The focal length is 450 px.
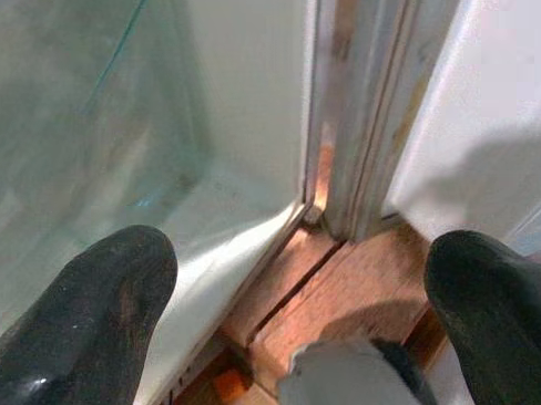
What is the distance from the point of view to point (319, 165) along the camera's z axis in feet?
1.15

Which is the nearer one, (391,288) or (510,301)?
(510,301)

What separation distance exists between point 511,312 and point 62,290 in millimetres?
70

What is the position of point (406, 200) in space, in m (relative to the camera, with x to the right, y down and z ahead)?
(0.101, -0.001, 0.332)

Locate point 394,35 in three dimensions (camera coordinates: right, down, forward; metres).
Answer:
(0.059, -0.080, 0.215)

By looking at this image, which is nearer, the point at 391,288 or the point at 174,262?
the point at 174,262

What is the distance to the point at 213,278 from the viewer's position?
1.135ft

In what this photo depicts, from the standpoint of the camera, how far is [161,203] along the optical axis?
368 millimetres

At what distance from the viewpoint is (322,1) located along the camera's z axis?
0.720 ft

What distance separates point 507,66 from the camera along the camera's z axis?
0.661 feet

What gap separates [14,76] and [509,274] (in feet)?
0.70

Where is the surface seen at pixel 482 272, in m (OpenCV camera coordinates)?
(0.038, 0.013, 0.079)

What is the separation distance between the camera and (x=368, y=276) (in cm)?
41.0

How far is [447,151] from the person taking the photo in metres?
0.26

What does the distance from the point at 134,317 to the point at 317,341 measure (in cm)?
32.6

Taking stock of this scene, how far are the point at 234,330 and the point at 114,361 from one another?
0.34 meters

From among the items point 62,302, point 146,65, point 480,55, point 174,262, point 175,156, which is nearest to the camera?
point 62,302

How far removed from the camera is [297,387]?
0.778 ft

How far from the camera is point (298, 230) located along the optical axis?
423 mm

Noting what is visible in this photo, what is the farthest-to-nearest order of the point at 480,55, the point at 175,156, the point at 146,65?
the point at 175,156 → the point at 146,65 → the point at 480,55

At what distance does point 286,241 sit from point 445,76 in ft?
0.74

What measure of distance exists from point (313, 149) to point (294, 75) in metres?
0.07

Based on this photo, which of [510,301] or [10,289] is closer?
[510,301]
